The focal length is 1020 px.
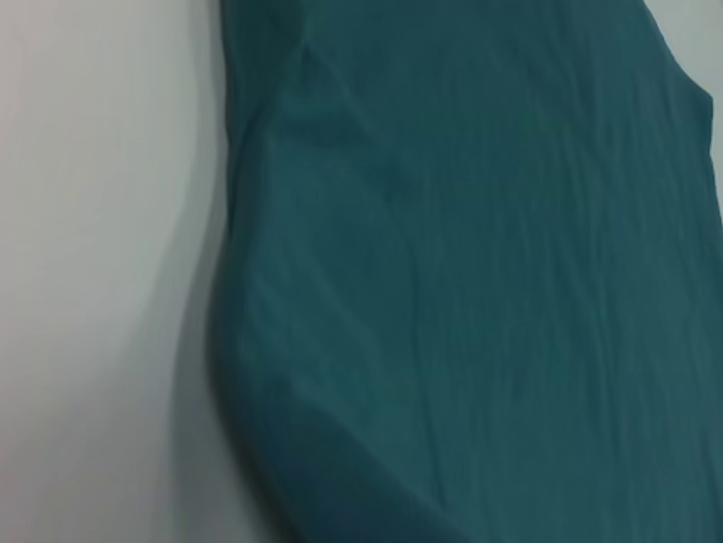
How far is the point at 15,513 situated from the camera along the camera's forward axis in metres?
0.18

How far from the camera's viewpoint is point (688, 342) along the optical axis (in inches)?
23.10

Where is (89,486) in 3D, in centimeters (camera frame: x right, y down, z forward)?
(-5.1, 4.1, 19.6)

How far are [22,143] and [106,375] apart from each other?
0.163 feet

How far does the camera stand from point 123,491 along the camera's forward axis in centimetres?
20.3

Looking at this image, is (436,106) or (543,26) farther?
(543,26)

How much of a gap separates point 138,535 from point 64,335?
42mm

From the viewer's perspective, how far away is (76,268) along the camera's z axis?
0.21 m

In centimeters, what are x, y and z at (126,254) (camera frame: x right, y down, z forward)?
(-5.1, -0.4, 22.4)

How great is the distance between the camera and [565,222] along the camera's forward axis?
471 millimetres

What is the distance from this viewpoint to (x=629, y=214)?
566mm

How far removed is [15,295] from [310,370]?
0.09 m

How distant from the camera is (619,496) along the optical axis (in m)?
0.42

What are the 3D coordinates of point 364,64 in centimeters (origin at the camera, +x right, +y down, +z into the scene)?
(0.1, -6.9, 34.4)

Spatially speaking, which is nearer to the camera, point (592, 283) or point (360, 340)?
point (360, 340)

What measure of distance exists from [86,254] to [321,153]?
0.339 ft

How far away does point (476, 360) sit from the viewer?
0.35 metres

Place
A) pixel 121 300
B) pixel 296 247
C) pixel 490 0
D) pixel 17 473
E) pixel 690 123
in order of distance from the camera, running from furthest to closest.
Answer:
pixel 690 123 → pixel 490 0 → pixel 296 247 → pixel 121 300 → pixel 17 473

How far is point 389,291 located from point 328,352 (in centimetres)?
4.6

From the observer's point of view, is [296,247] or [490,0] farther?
[490,0]

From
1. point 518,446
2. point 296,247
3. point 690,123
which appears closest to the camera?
point 296,247

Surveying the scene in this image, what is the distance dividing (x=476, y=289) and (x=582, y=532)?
0.10m

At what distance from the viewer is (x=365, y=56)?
347 millimetres
